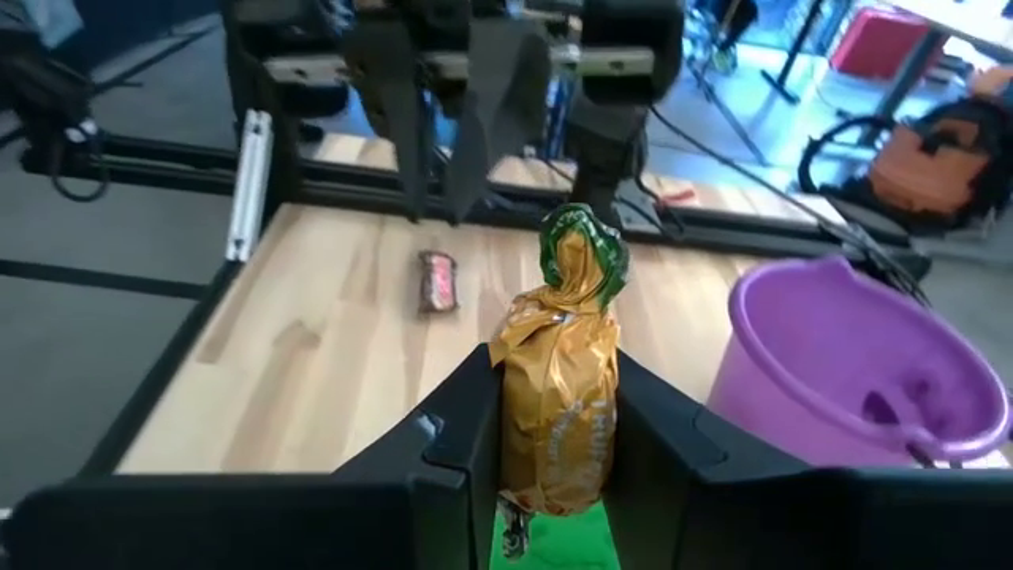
Q1. What's the actual width across the gold-wrapped candy at x=557, y=368 (centimetres)? Just the number.
A1. 2.2

Q2. How long do you think the gold-wrapped candy at x=557, y=368 is (centimetres)? Just the number.
A2. 5.3

